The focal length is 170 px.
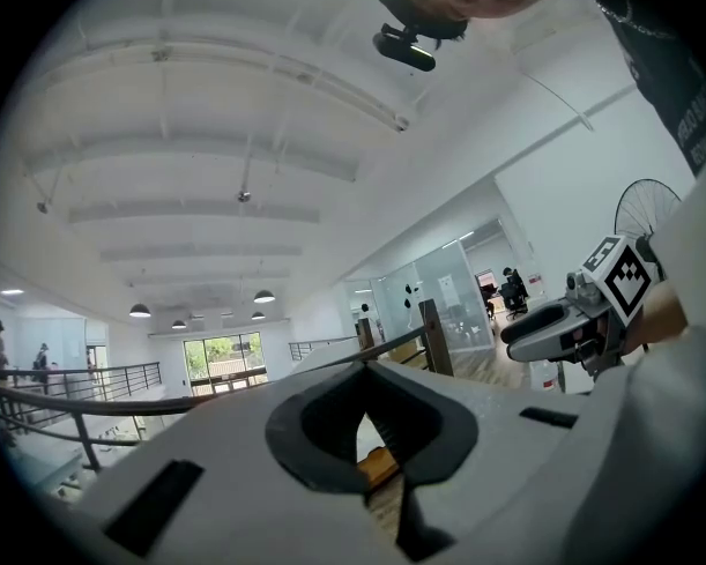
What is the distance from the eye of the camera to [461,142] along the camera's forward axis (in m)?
1.361

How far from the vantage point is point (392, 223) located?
2288 mm

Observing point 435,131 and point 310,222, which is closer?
point 435,131

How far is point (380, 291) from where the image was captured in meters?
5.199

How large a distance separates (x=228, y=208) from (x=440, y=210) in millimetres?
3722

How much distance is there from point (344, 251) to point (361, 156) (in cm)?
170.3

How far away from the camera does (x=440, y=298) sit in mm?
3851

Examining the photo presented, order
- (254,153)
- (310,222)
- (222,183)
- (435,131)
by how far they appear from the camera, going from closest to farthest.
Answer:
(435,131), (254,153), (222,183), (310,222)

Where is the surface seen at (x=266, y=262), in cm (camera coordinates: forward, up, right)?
(507.7, 59.4, -267.6)

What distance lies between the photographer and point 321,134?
1.992 m

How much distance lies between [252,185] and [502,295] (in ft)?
22.125

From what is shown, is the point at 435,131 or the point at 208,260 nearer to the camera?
the point at 435,131

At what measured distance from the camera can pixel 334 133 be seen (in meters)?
2.010

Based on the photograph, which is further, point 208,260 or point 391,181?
point 208,260

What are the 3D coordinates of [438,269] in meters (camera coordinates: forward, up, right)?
(3.852, 0.295, 2.021)

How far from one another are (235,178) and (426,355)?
3762 millimetres

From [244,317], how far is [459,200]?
7.456 metres

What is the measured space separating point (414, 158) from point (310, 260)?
139.47 inches

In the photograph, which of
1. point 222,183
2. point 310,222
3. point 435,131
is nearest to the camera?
point 435,131

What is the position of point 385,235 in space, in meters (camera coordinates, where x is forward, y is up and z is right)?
(2.407, 0.678, 0.460)

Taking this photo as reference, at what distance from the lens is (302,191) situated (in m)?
3.055

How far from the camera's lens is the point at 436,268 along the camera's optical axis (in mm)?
3892

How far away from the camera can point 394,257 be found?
424.9 cm
